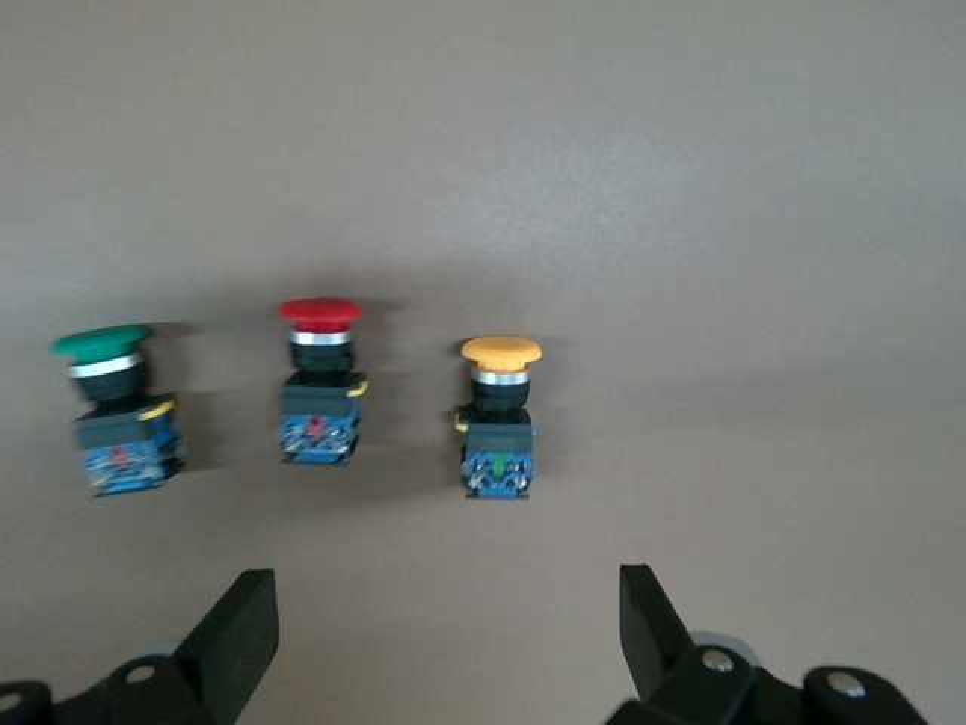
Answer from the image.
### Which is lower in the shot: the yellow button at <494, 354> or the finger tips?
In the shot, the finger tips appear lower than the yellow button at <494, 354>.

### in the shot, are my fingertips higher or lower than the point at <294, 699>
In the shot, the fingertips appear higher than the point at <294, 699>.

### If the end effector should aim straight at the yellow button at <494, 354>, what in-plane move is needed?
Shift it 1.6 centimetres right and 5.1 centimetres up.

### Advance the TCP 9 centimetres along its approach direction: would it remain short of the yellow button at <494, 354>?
yes

